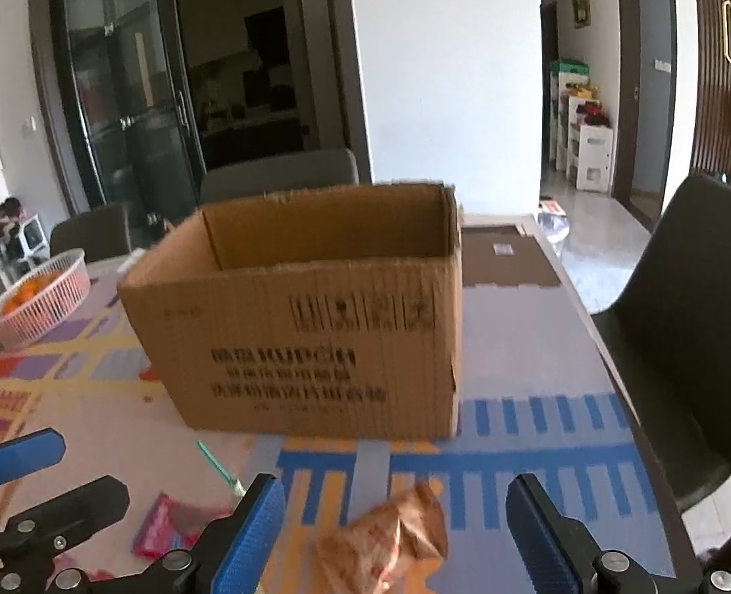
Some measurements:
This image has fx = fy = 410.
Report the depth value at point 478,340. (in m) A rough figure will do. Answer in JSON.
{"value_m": 0.38}

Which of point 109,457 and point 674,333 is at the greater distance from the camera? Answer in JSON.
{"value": "point 674,333"}

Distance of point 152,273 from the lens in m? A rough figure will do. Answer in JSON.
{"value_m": 0.29}

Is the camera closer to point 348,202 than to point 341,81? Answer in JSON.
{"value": true}

